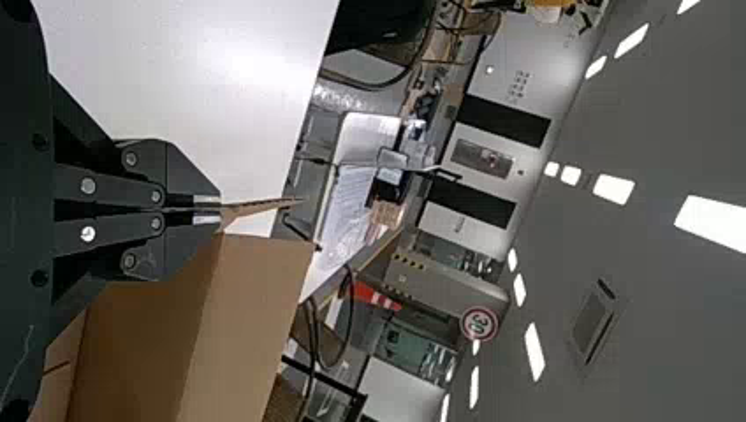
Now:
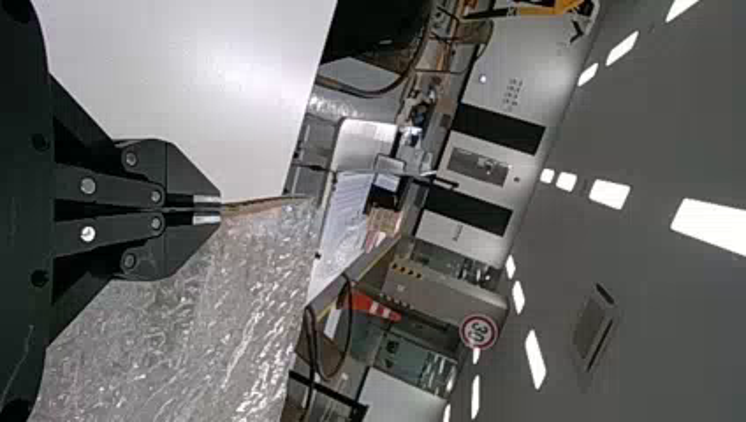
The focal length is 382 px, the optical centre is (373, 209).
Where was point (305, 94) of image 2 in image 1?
[307, 90]
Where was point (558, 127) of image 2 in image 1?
[564, 120]
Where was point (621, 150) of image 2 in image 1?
[627, 145]
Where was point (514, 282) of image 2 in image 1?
[516, 275]
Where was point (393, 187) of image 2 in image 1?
[395, 180]
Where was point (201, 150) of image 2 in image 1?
[203, 149]
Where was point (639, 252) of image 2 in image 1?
[642, 248]
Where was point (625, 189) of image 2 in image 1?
[630, 184]
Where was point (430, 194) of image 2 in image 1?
[433, 186]
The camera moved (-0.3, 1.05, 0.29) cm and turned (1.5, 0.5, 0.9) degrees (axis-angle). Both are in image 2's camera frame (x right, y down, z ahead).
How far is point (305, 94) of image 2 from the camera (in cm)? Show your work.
In image 1: (307, 90)
Lens distortion: small
Corrected for the turn = (307, 90) rotated by (-1.5, -0.5, -0.9) degrees = (302, 102)
Shift in y = 102 − 94 = 8 px, too small to triangulate
Depth by eye ≈ 51.2 cm
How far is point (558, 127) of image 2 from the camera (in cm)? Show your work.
In image 1: (564, 120)
Lens distortion: small
Corrected for the turn = (564, 120) rotated by (-1.5, -0.5, -0.9) degrees = (557, 128)
Shift in x = 557 − 558 = -1 px, too small to triangulate
Depth by eye ≈ 910.3 cm
